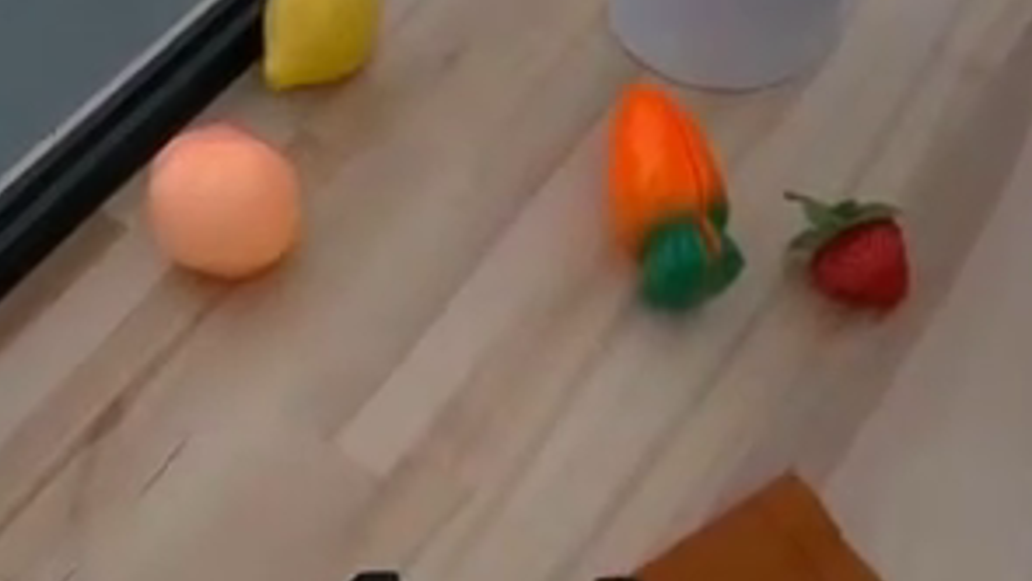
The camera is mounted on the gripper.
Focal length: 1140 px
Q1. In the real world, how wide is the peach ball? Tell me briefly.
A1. About 2.0 inches.

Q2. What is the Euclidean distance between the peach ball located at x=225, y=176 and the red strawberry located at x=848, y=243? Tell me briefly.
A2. Straight line: 8.5 inches.

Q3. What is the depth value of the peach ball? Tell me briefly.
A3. It's roughly 15.1 inches from the lens.

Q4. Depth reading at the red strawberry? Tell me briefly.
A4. 15.5 inches.

